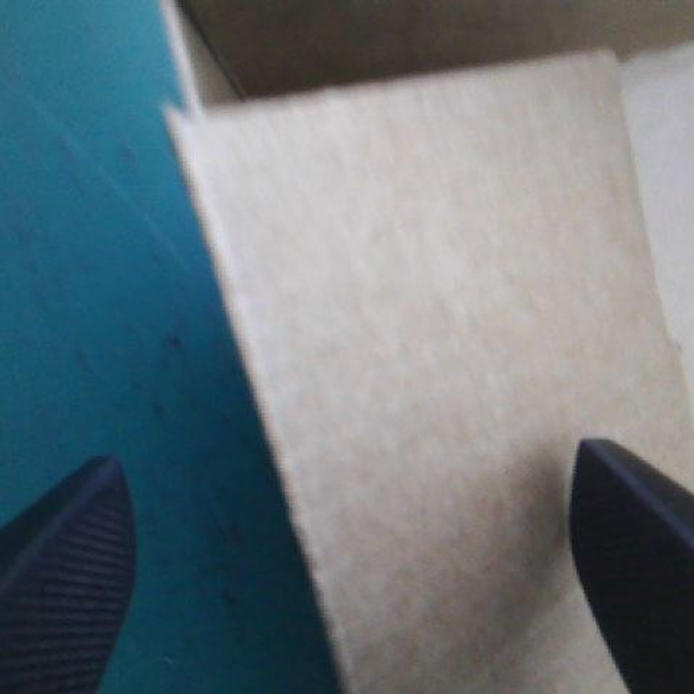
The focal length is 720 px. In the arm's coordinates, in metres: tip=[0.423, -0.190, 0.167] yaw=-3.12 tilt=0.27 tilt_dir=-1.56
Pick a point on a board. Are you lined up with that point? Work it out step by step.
Board: pixel (450, 365)
Spot straight below the gripper: (352, 501)
Error right in the picture ≈ 0.016 m
Error up in the picture ≈ 0.024 m
Picture right, in the arm's axes = (cos(yaw), sin(yaw)) = (cos(-3.12), sin(-3.12)) = (-1.000, -0.022)
Picture up, in the arm's axes = (-sin(yaw), cos(yaw)) = (0.022, -1.000)
Move = error right × picture right + error up × picture up = 0.016 × (-1.000, -0.022) + 0.024 × (0.022, -1.000) = (-0.015, -0.024) m
Goal = tip + move = (0.423, -0.190) + (-0.015, -0.024) = (0.408, -0.214) m
Length of the move = √((-0.015)² + (-0.024)²) = 0.028 m
Lined up (within 0.02 m)? 0.028 ≥ 0.02, so no
